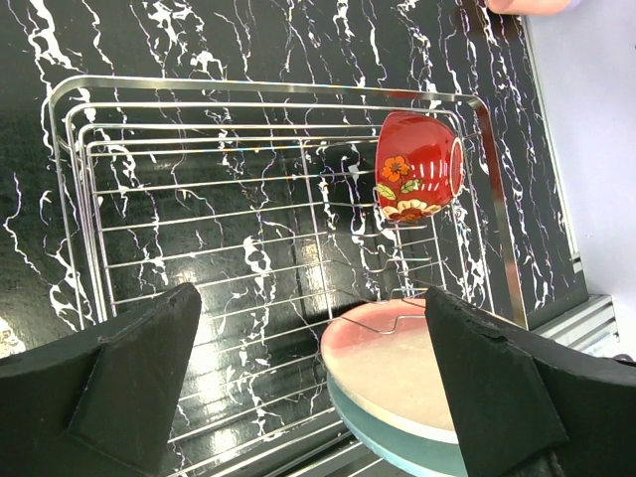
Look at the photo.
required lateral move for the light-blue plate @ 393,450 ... right
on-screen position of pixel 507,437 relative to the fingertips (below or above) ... below
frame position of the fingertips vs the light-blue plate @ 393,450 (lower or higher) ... higher
